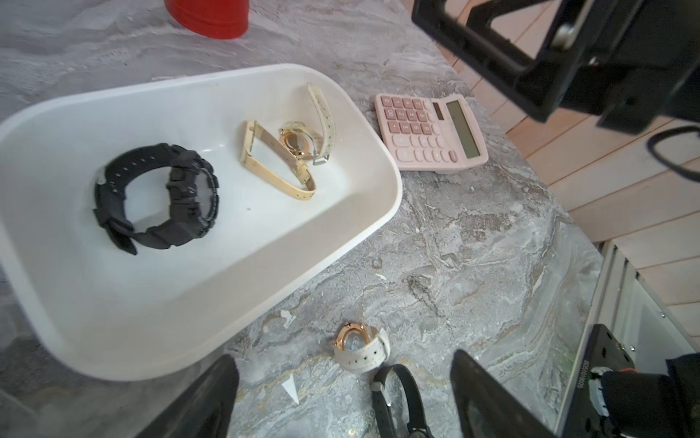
Operator: Suppose the black watch at pixel (159, 196) leans over sideways onto the black-strapped watch at pixel (398, 394). Which side of the black watch at pixel (159, 196) should be propped, left or right, camera's view? Return JSON.
Robot: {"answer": "right"}
Operator: With the origin at the black watch at pixel (159, 196) and x increasing to the right in the image, is the black-strapped watch at pixel (398, 394)'s x coordinate positive or negative? Return JSON.
Robot: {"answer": "positive"}
